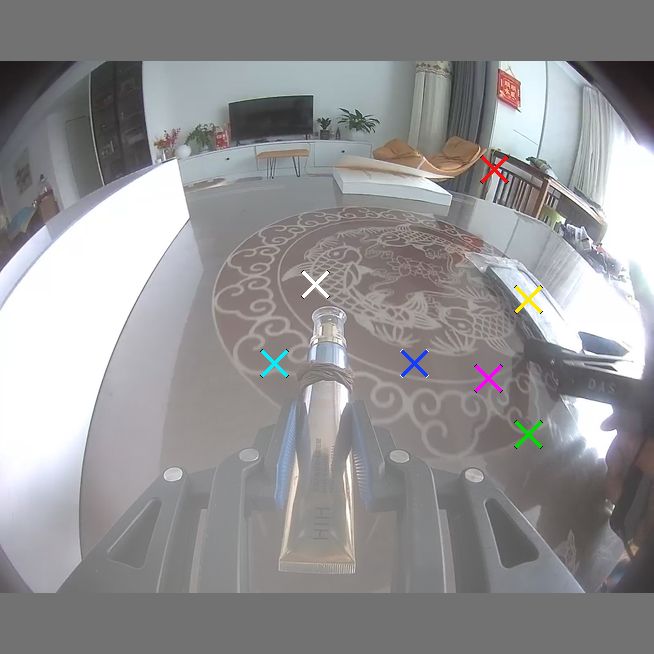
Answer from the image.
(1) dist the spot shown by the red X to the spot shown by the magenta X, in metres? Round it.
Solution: ~2.54 m.
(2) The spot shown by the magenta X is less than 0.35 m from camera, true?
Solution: Yes.
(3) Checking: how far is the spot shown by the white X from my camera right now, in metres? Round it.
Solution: ~0.20 m.
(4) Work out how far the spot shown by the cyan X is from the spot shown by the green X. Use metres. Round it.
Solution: ~0.18 m.
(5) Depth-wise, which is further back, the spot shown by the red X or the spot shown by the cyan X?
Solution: The spot shown by the red X.
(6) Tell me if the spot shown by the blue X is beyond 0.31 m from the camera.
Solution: No.
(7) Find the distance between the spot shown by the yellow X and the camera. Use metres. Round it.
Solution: ~0.18 m.
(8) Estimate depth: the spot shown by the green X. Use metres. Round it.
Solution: ~0.12 m.
